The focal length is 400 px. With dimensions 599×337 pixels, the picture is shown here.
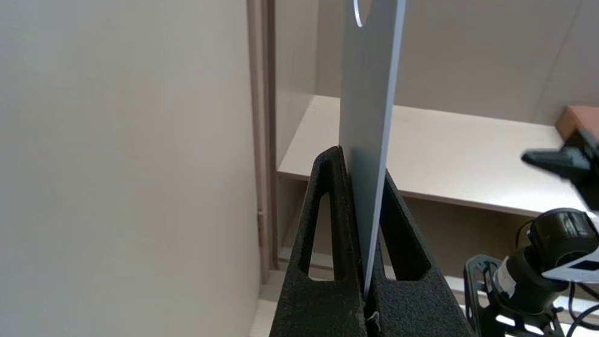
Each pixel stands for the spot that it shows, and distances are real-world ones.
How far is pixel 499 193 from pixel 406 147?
29.4 centimetres

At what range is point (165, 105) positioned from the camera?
0.454 meters

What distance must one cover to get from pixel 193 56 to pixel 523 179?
3.159ft

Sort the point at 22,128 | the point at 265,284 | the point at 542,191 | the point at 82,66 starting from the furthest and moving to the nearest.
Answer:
the point at 265,284 → the point at 542,191 → the point at 82,66 → the point at 22,128

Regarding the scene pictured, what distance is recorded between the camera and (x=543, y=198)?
3.335ft

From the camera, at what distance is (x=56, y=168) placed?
30.7 centimetres

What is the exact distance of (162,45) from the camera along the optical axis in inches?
17.05

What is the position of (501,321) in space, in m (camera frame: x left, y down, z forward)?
(-0.297, 0.225, 0.562)

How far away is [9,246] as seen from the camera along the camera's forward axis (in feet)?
0.902

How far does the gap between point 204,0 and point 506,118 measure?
116.6cm

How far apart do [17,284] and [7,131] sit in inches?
4.37

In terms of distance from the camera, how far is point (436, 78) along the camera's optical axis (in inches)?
51.53

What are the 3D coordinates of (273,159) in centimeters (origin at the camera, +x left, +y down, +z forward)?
(6.8, -2.2, 103.4)

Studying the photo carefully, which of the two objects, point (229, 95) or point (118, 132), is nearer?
point (118, 132)

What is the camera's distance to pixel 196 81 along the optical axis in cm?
52.9

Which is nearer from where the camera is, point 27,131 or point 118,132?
point 27,131

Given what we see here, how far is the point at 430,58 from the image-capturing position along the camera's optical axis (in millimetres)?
1274

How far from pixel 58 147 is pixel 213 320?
53.0 centimetres

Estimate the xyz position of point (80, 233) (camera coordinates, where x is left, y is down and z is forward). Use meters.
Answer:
(0.188, 0.057, 0.343)

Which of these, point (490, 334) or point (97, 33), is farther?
point (490, 334)

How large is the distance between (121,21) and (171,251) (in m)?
0.286

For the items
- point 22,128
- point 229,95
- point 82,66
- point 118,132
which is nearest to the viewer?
point 22,128

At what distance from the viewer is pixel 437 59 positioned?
1275 millimetres
